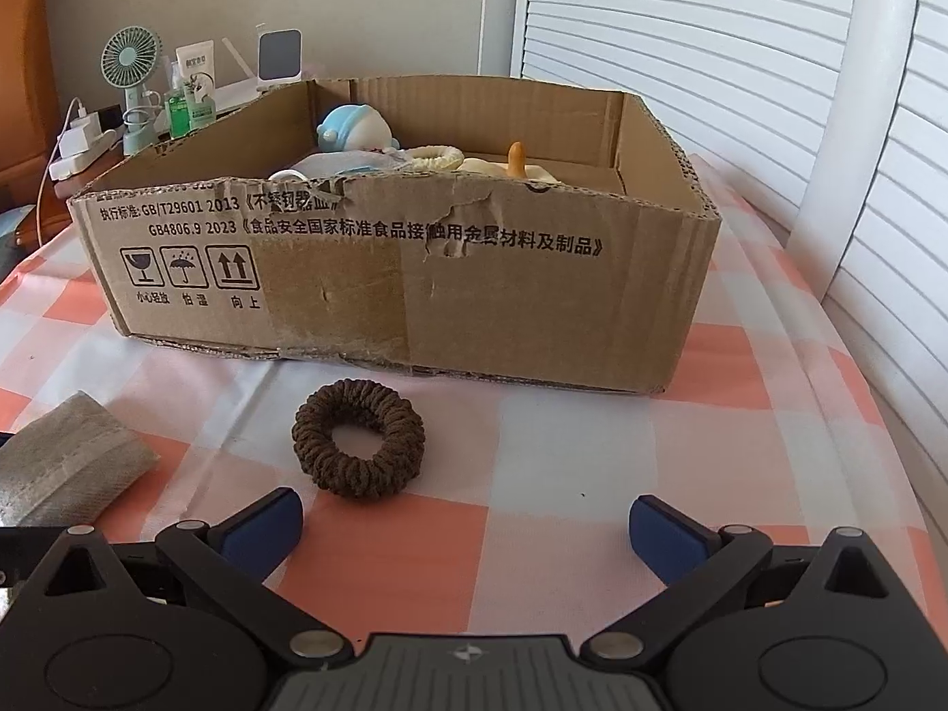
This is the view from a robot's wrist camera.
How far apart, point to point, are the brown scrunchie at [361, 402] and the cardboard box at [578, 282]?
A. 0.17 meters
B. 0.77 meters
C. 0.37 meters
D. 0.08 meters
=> D. 0.08 meters
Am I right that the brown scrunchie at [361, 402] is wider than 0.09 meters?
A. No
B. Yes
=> A. No
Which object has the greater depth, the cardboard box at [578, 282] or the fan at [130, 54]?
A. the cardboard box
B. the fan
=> B. the fan
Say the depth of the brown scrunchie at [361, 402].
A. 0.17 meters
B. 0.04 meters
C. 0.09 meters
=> A. 0.17 meters
